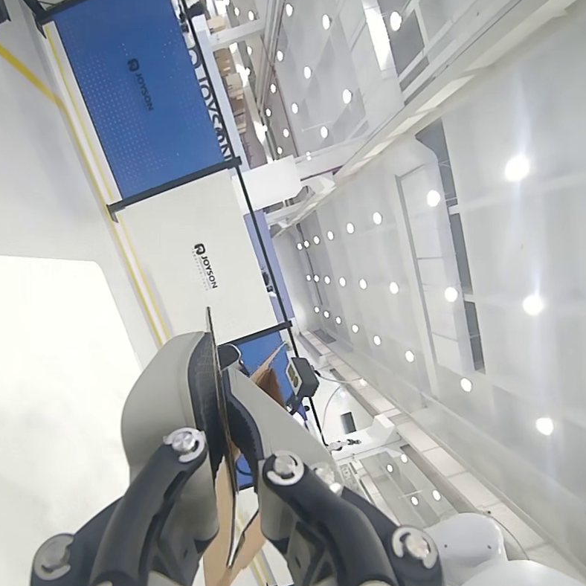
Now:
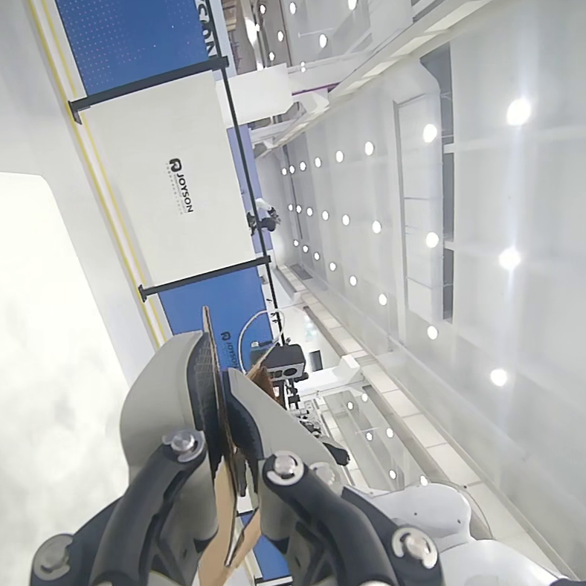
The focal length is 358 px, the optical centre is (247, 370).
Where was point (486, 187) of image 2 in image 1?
[496, 239]
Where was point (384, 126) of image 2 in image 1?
[389, 197]
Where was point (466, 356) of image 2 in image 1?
[505, 405]
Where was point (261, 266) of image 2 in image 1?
[283, 331]
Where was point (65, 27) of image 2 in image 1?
[103, 145]
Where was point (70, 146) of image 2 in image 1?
[109, 240]
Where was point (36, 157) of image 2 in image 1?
[81, 251]
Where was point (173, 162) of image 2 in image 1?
[198, 247]
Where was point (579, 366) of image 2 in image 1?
out of view
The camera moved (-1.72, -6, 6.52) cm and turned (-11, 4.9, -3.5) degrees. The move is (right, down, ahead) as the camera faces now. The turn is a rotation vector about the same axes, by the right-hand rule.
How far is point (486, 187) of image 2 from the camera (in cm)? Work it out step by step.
Same point in image 1: (496, 239)
Lens distortion: too large to triangulate
Depth ≈ 422.3 cm
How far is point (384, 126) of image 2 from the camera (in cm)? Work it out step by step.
Same point in image 1: (389, 197)
Lens distortion: too large to triangulate
Depth ≈ 523.5 cm
